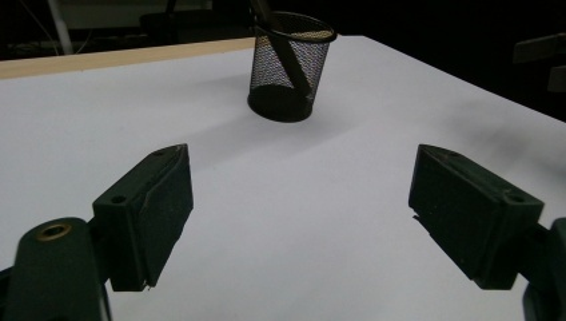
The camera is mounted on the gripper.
> What's the depth to the cup at (290,66)? Spell it out.
thirty centimetres
> What's the distance to the surface at (354,147) from the camera position? Spell it out.
thirty-three centimetres
> Who's closer to the camera, the surface at (375,126) or the surface at (230,34)?
the surface at (375,126)
> Order the surface at (263,230) and the surface at (23,62) by distance to the camera: which is closest?
the surface at (263,230)
> By what amount is the surface at (220,130) deeper than the surface at (224,262)? Spell it out.
eleven centimetres
> Between the surface at (354,147) and the cup at (290,66), what's the distance? Spell it out.
eleven centimetres
